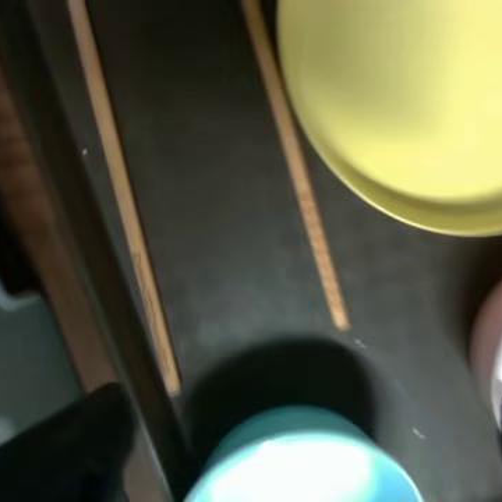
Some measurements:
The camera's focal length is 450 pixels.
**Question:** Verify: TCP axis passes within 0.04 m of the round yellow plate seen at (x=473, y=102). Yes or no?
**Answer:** no

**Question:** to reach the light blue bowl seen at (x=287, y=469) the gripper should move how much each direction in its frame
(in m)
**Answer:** Go 0.012 m left, 0.137 m down and 0.093 m forward.

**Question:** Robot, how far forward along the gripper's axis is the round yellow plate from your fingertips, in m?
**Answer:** Around 0.166 m to go.

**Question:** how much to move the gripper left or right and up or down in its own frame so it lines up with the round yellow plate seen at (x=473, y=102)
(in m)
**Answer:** In the end effector's frame, pointing the fingers straight at the round yellow plate seen at (x=473, y=102) calls for a shift of 0.082 m right and 0.040 m up.

